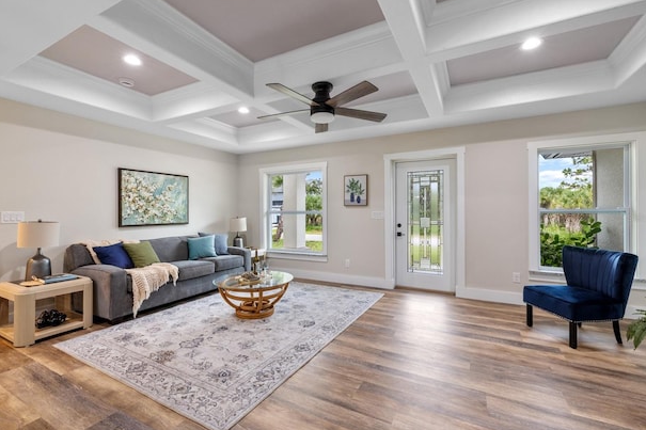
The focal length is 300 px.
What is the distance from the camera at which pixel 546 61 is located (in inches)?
121

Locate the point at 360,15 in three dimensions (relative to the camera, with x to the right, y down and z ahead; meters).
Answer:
(0.29, -1.56, 2.36)

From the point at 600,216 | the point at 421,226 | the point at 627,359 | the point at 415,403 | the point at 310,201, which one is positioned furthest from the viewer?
the point at 310,201

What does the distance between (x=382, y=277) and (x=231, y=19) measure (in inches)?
157

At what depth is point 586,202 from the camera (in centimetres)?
377

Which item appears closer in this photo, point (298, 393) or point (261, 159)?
point (298, 393)

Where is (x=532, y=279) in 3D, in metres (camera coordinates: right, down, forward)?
(2.74, 0.84, 3.93)

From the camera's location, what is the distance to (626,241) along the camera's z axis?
11.7 feet

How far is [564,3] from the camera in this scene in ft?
6.59

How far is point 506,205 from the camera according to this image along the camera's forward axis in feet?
13.4

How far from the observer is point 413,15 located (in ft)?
6.47

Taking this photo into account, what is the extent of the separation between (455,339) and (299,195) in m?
3.81

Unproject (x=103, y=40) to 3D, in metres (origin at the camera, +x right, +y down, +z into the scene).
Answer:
(-1.92, -1.53, 2.65)

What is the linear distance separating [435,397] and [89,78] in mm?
4532

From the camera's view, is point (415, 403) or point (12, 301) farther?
point (12, 301)

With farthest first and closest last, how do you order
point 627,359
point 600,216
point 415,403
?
point 600,216, point 627,359, point 415,403

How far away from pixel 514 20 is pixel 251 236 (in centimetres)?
534

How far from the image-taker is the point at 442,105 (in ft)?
12.0

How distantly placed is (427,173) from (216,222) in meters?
3.98

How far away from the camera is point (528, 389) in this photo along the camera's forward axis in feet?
6.85

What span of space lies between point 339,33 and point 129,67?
7.27 ft

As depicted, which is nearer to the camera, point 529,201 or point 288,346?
point 288,346

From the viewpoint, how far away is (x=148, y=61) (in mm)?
3016
